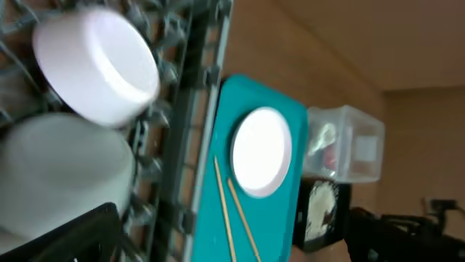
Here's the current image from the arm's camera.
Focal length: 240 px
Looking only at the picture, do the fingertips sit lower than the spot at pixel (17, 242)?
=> Nope.
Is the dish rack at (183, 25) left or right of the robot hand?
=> It's left for the dish rack at (183, 25).
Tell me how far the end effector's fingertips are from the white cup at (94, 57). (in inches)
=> My estimate: 7.1 inches.
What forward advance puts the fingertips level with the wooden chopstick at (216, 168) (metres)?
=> Looks like 0.291 metres.
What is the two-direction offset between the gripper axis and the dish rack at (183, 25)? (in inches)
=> The in-plane displacement from the gripper axis to the dish rack at (183, 25) amounts to 3.0 inches left and 2.3 inches up.
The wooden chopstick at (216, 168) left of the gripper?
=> Yep
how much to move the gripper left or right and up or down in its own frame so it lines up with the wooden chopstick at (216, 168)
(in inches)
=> The gripper should go 1.2 inches left and 7.1 inches down.
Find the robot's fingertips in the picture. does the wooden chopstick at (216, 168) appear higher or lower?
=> In the picture, the wooden chopstick at (216, 168) appears higher than the robot's fingertips.
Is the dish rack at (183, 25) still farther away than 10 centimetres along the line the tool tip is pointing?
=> Yep
